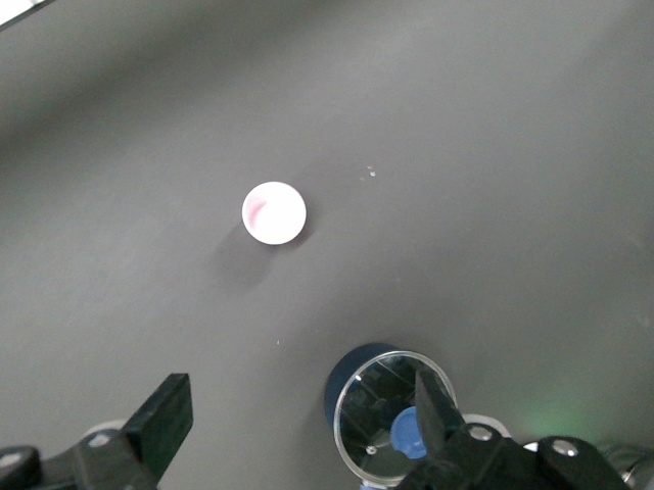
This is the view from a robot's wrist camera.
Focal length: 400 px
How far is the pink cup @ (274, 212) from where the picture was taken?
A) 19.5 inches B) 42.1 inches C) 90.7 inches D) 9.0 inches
A
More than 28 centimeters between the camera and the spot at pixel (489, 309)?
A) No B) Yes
B
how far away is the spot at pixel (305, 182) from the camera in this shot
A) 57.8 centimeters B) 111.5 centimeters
A
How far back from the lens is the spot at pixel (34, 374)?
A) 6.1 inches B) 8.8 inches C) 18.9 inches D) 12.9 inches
C
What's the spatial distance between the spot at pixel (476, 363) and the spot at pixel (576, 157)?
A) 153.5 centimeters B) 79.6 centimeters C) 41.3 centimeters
C
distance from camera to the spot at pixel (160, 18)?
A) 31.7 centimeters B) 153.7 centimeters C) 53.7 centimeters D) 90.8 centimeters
C
